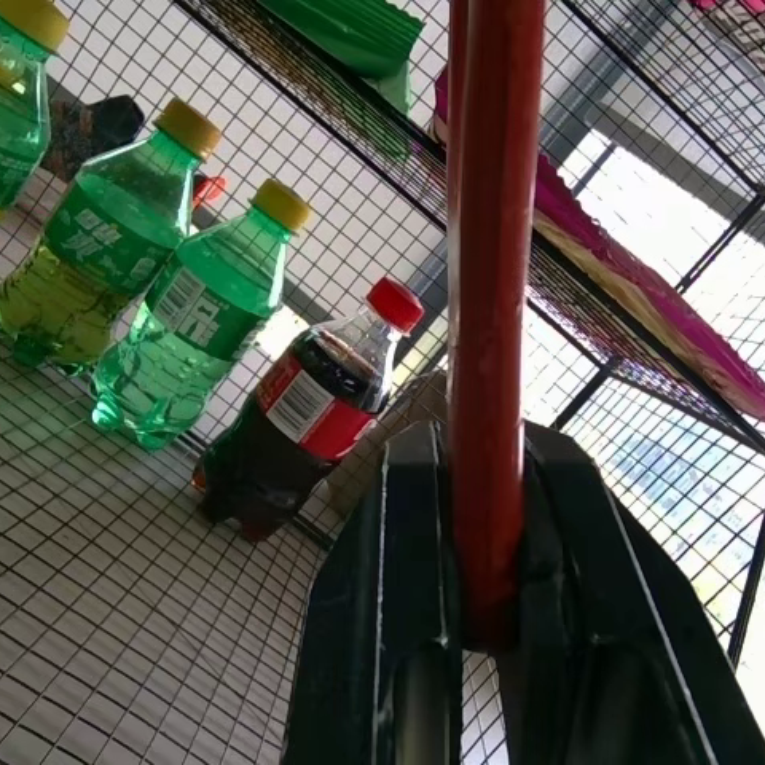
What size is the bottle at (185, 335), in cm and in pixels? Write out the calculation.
Physical size ≈ 14.8 cm
Edges: (122, 426), (288, 190)
Size in the image = sqrt((288 - 122)^2 + (426 - 190)^2) = 289 px
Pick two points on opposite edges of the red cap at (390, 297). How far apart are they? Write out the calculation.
Physical size ≈ 2.9 cm
Edges: (376, 283), (415, 323)
Size in the image = sqrt((415 - 376)^2 + (323 - 283)^2) = 56 px
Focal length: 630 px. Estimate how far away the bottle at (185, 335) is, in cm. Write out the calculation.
Distance from the camera = focal length * physical size / size in the image = 630 * 14.8 / 289 = 32.3 cm
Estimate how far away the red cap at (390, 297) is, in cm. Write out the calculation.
Distance from the camera = focal length * physical size / size in the image = 630 * 2.9 / 56 = 32.6 cm
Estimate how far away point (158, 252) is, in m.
0.322
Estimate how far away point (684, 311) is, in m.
0.177
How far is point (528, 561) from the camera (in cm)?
6.6
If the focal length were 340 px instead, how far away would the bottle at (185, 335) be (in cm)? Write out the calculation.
Distance from the camera = focal length * physical size / size in the image = 340 * 14.8 / 289 = 17.4 cm
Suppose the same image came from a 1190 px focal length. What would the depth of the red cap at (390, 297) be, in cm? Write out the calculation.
Distance from the camera = focal length * physical size / size in the image = 1190 * 2.9 / 56 = 61.6 cm
